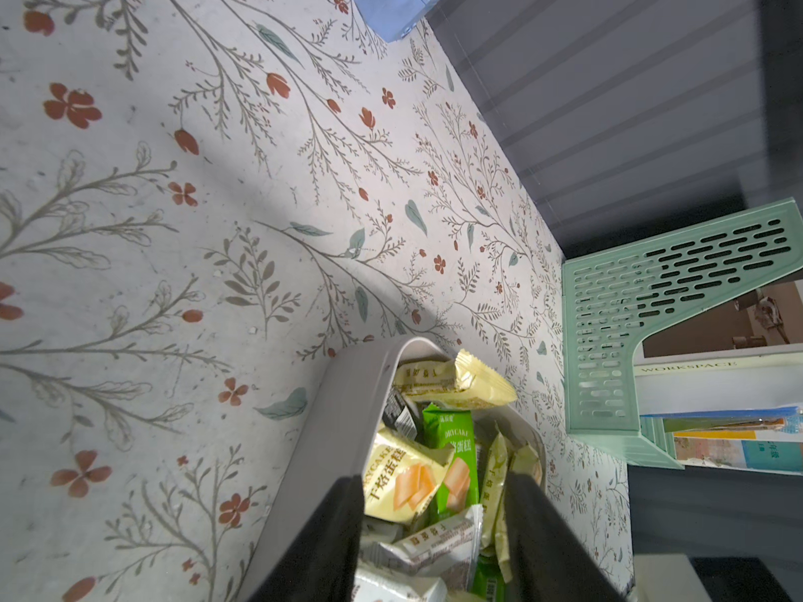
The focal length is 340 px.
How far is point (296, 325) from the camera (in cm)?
19.5
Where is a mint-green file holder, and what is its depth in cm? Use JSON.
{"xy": [636, 287], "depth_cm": 47.4}
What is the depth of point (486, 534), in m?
0.228
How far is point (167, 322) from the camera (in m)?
0.150
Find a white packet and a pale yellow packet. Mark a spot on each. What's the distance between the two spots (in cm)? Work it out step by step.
White packet: at (438, 553), depth ≈ 19.1 cm
Pale yellow packet: at (405, 471), depth ≈ 19.1 cm
Difference in the image plane ≈ 4.8 cm
Depth difference = 19.1 - 19.1 = 0.0 cm
Total distance = sqrt(difference in the image plane^2 + depth difference^2) = sqrt(4.8^2 + 0.0^2) = 4.8 cm
